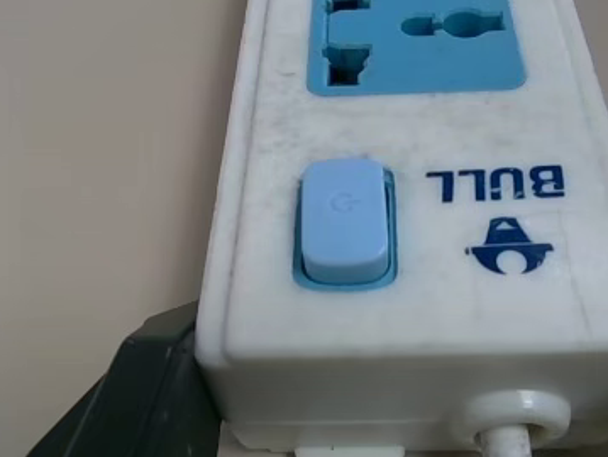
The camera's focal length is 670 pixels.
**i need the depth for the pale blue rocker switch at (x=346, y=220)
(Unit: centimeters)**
Roughly 8.3 centimeters.

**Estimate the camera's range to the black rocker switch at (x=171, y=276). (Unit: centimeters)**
Not in frame.

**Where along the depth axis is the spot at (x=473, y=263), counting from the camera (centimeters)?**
Roughly 8.2 centimeters.

